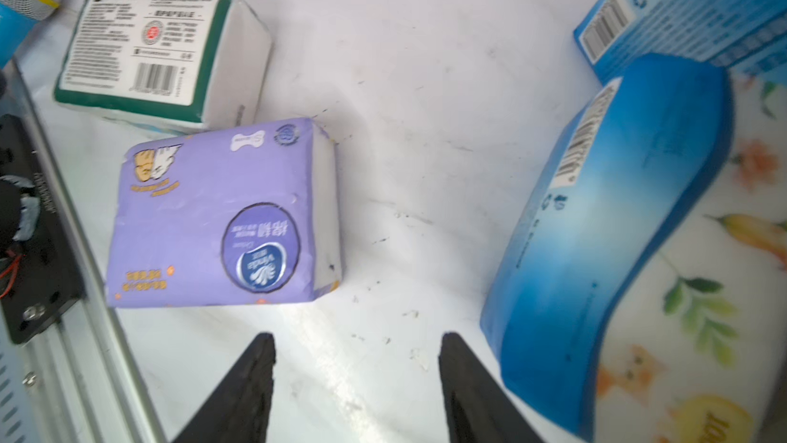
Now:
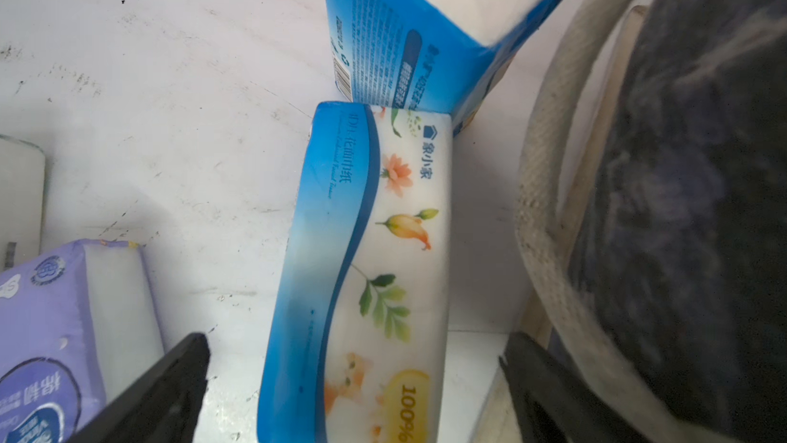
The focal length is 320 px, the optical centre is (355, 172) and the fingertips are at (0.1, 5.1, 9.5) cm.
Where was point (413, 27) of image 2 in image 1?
out of view
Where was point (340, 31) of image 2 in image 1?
out of view
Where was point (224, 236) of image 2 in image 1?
[411, 159]
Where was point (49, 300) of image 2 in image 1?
[286, 160]
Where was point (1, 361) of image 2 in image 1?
[245, 195]
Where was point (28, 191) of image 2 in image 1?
[257, 67]
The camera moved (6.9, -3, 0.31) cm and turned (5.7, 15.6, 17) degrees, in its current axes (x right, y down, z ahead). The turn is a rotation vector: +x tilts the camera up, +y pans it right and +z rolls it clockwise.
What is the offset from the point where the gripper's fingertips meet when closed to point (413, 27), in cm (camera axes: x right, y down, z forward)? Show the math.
Same point in image 1: out of view, so can't triangulate
Depth ≈ 12.3 cm
Right of the camera ≈ 2.2 cm
Down from the camera ≈ -5.2 cm
From the fingertips = (right, down, depth) - fingertips = (2.2, -5.2, 12.3) - (0.1, 5.1, 9.5) = (2.1, -10.3, 2.8) cm
If I closed now, would that point be between the fingertips? no
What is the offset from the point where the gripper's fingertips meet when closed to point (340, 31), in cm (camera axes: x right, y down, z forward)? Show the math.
Same point in image 1: out of view, so can't triangulate
Depth ≈ 16.5 cm
Right of the camera ≈ -0.8 cm
Down from the camera ≈ -6.8 cm
From the fingertips = (right, down, depth) - fingertips = (-0.8, -6.8, 16.5) - (0.1, 5.1, 9.5) = (-0.9, -11.9, 7.0) cm
If I closed now, would that point be between the fingertips? no
